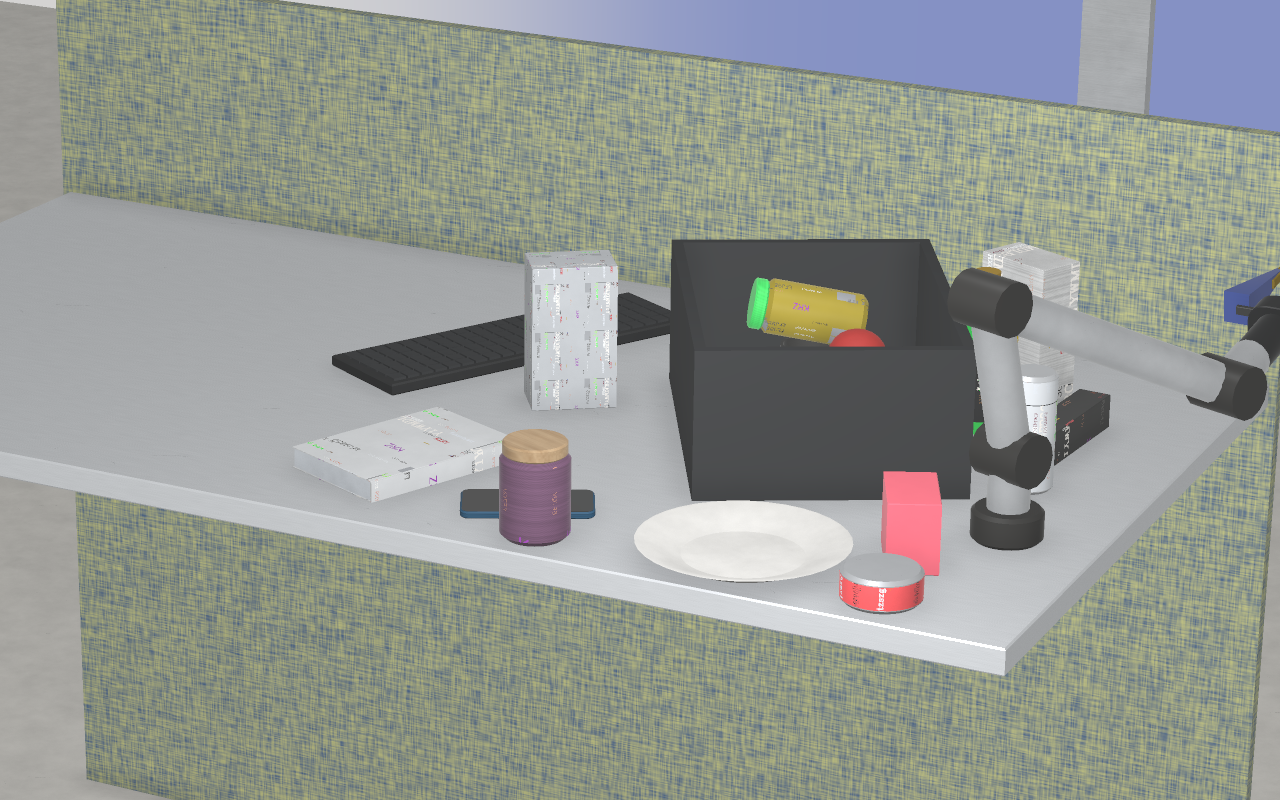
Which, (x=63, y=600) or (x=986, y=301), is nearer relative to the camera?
(x=986, y=301)

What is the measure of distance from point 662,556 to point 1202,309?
904mm

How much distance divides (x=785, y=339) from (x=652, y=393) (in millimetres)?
182

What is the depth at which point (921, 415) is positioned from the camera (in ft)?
12.945

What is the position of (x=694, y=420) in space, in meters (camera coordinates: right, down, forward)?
(0.058, 0.022, 3.934)

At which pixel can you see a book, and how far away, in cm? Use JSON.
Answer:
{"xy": [401, 454], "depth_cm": 401.8}

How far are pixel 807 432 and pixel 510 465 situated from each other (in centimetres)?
34.2

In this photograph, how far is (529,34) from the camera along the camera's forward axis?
15.300 ft

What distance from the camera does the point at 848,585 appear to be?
12.080ft

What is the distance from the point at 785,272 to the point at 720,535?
1.724ft

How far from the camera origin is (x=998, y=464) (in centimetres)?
381.9

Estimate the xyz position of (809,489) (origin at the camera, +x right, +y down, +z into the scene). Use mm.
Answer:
(182, 96, 3967)

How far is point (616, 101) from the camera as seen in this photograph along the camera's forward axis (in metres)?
4.622

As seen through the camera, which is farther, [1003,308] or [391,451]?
[391,451]

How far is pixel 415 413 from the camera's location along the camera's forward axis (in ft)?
13.590

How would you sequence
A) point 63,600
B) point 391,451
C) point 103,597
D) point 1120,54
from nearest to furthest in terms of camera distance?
point 391,451 < point 103,597 < point 63,600 < point 1120,54

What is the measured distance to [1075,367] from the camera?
14.430 ft

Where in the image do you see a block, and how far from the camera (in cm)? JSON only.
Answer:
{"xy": [912, 517], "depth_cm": 375.3}

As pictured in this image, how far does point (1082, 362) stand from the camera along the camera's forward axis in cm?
441.6
